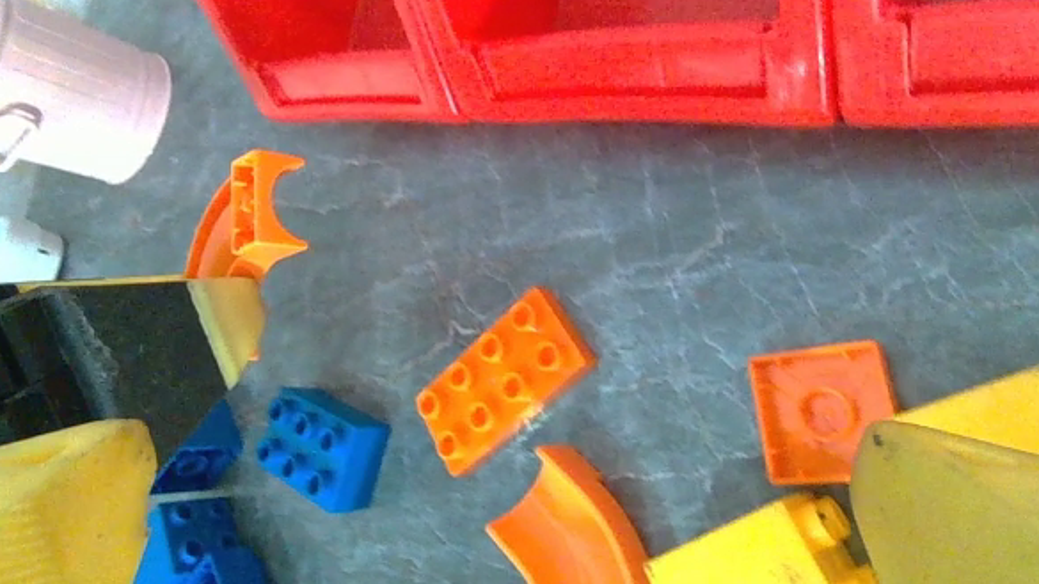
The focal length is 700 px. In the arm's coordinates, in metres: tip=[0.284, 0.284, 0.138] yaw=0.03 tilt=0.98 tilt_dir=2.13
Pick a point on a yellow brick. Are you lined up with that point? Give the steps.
Yellow brick: pixel (753, 583)
Where the gripper would land if lowered straight down: (760, 448)
Offset right in the picture: about 0.000 m
Offset up in the picture: about -0.028 m
Picture right, in the arm's axes = (cos(yaw), sin(yaw)) = (cos(0.03), sin(0.03)) = (1.000, 0.030)
Picture up, in the arm's axes = (-sin(yaw), cos(yaw)) = (-0.030, 1.000)
Move = offset right * picture right + offset up * picture up = 0.000 * (1.000, 0.030) + (-0.028) * (-0.030, 1.000) = (0.001, -0.028) m
Goal = tip + move = (0.284, 0.284) + (0.001, -0.028) = (0.285, 0.256) m
Distance to move = sqrt(0.001^2 + (-0.028)^2) = 0.028 m
Lined up (within 0.02 m)? 0.028 >= 0.02, so no
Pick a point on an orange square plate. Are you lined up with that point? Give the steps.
Orange square plate: pixel (824, 405)
Where the gripper would land if lowered straight down: (760, 448)
Offset right in the picture: about 0.016 m
Offset up in the picture: about 0.011 m
Picture right, in the arm's axes = (cos(yaw), sin(yaw)) = (cos(0.03), sin(0.03)) = (1.000, 0.030)
Picture up, in the arm's axes = (-sin(yaw), cos(yaw)) = (-0.030, 1.000)
Move = offset right * picture right + offset up * picture up = 0.016 * (1.000, 0.030) + 0.011 * (-0.030, 1.000) = (0.016, 0.011) m
Goal = tip + move = (0.284, 0.284) + (0.016, 0.011) = (0.300, 0.295) m
Distance to move = sqrt(0.016^2 + 0.011^2) = 0.019 m
Lined up (within 0.02 m)? 0.019 < 0.02, so yes
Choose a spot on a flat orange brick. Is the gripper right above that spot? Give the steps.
Flat orange brick: pixel (505, 394)
Where the gripper would land if lowered straight down: (760, 448)
Offset right in the picture: about -0.079 m
Offset up in the picture: about 0.016 m
Picture right, in the arm's axes = (cos(yaw), sin(yaw)) = (cos(0.03), sin(0.03)) = (1.000, 0.030)
Picture up, in the arm's axes = (-sin(yaw), cos(yaw)) = (-0.030, 1.000)
Move = offset right * picture right + offset up * picture up = -0.079 * (1.000, 0.030) + 0.016 * (-0.030, 1.000) = (-0.079, 0.014) m
Goal = tip + move = (0.284, 0.284) + (-0.079, 0.014) = (0.205, 0.298) m
Distance to move = sqrt((-0.079)^2 + 0.014^2) = 0.080 m
Lined up (within 0.02 m)? 0.080 >= 0.02, so no
